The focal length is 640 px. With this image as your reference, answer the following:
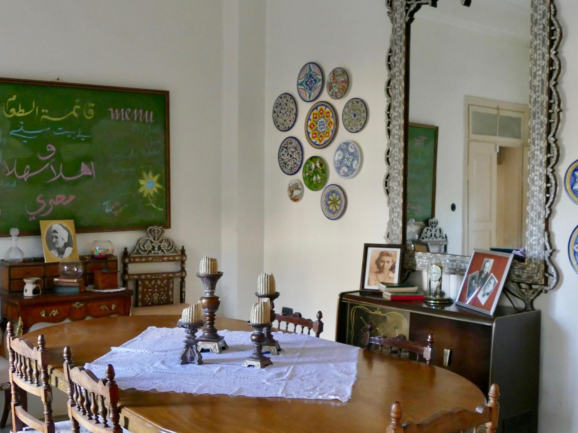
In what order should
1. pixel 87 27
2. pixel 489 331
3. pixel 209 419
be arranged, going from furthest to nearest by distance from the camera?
1. pixel 87 27
2. pixel 489 331
3. pixel 209 419

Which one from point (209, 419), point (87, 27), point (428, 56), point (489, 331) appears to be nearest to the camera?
point (209, 419)

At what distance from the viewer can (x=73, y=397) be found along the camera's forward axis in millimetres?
2170

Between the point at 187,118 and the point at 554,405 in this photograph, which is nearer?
the point at 554,405

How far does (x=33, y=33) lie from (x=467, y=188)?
10.1 feet

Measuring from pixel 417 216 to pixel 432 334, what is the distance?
0.93 m

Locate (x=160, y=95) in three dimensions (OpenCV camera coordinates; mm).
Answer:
(-985, -932, 4885)

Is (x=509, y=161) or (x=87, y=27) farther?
(x=87, y=27)

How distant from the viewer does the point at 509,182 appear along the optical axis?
3.38 m

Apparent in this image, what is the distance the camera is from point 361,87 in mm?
4280

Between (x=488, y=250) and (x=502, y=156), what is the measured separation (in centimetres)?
51

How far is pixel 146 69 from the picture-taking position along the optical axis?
15.9 ft

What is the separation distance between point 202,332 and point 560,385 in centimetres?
182

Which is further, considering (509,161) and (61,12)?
(61,12)

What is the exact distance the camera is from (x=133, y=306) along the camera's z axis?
189 inches

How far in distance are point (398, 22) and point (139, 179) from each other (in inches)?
86.2

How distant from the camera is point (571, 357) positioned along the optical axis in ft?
10.4

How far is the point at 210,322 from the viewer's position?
2699 millimetres

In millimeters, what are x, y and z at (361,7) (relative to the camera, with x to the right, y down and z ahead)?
(489, -1408, 4305)

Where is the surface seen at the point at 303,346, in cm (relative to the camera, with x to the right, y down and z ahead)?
(6, 59, 288)

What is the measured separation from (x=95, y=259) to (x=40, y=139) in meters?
0.91

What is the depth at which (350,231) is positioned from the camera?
4.41 meters

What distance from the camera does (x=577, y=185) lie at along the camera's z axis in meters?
3.15
